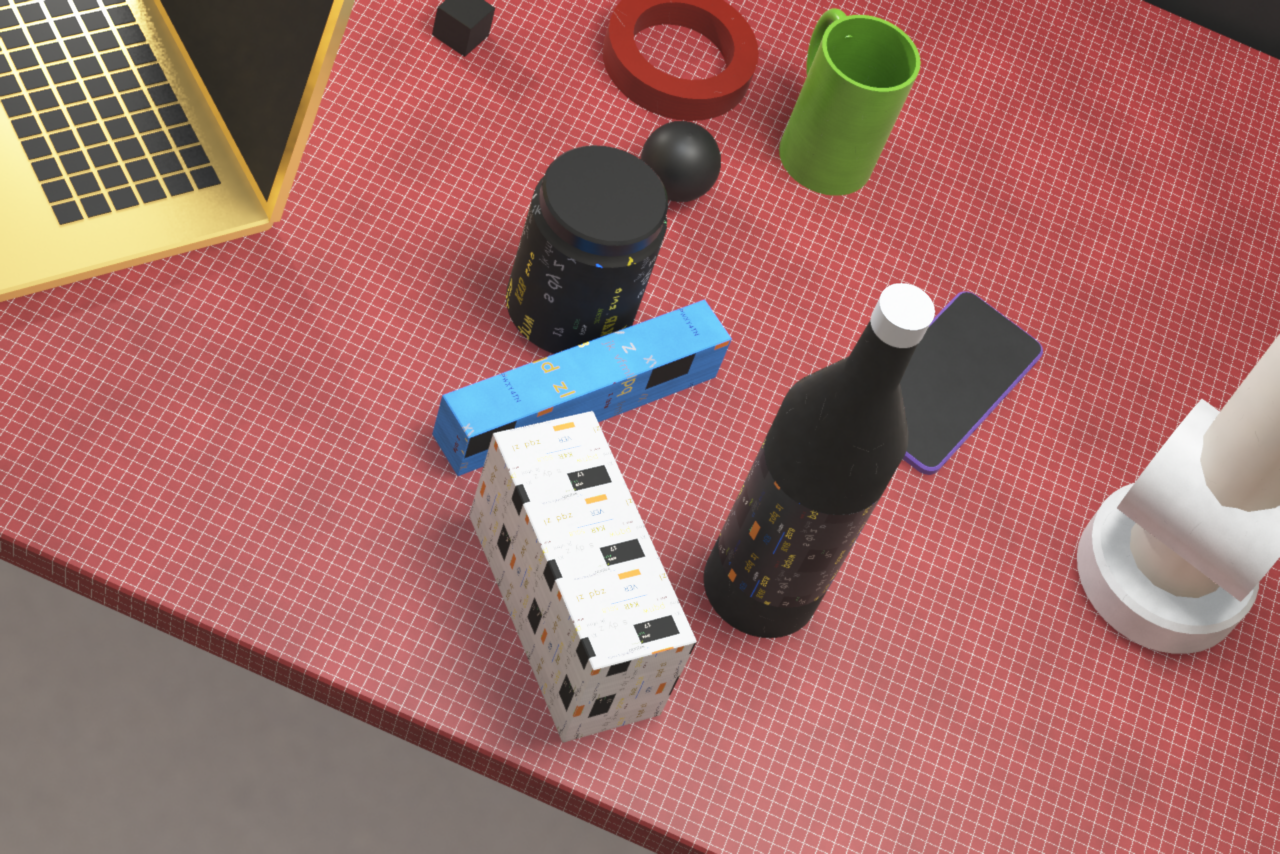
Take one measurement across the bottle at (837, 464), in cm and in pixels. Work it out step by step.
Actual size ≈ 7.3 cm
Edge pixels: (771, 427), (883, 490)
Apparent size = √((883 − 771)² + (490 − 427)²) = 129 px
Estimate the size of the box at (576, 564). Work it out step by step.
Actual size ≈ 19.0 cm
Edge pixels: (520, 427), (641, 720)
Apparent size = √((641 − 520)² + (720 − 427)²) = 317 px
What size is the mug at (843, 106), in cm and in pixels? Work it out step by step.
Actual size ≈ 13.1 cm
Edge pixels: (810, 189), (879, 18)
Apparent size = √((879 − 810)² + (189 − 18)²) = 184 px
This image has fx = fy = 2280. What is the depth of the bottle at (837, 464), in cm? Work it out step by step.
Distance = focal length × actual size / apparent size = 2280 × 7.3 / 129 = 129.0 cm
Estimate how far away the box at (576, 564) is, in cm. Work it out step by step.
Distance = focal length × actual size / apparent size = 2280 × 19.0 / 317 = 136.7 cm
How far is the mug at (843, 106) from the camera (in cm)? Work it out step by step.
Distance = focal length × actual size / apparent size = 2280 × 13.1 / 184 = 162.3 cm
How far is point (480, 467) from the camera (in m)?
1.453
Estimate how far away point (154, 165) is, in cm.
151.6
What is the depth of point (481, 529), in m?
1.415
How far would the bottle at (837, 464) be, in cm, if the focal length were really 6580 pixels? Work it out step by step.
Distance = focal length × actual size / apparent size = 6580 × 7.3 / 129 = 372.4 cm
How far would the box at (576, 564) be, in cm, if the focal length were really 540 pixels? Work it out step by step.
Distance = focal length × actual size / apparent size = 540 × 19.0 / 317 = 32.4 cm
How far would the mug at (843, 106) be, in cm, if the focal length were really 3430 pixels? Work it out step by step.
Distance = focal length × actual size / apparent size = 3430 × 13.1 / 184 = 244.2 cm
